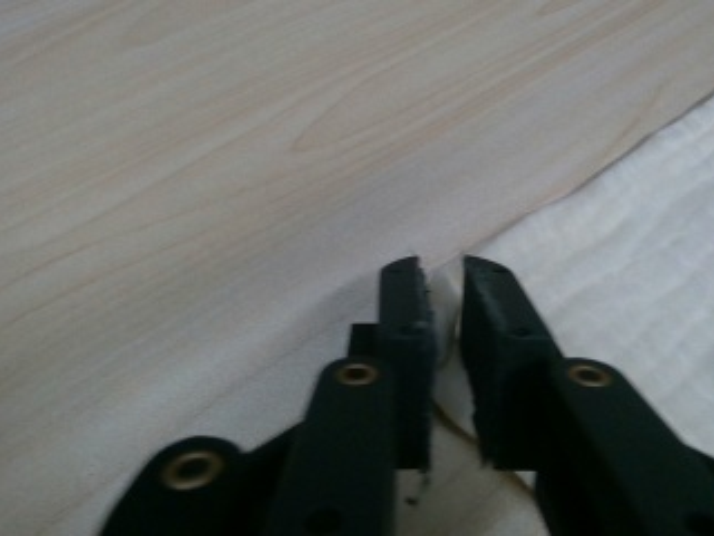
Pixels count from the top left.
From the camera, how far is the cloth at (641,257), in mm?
120mm.
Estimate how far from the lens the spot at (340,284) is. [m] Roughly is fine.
0.12m.
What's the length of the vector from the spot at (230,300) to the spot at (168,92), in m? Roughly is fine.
0.08m.
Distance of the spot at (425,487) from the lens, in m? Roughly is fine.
0.10m.
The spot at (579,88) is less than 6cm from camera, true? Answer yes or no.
No.
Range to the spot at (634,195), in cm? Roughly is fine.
13cm.
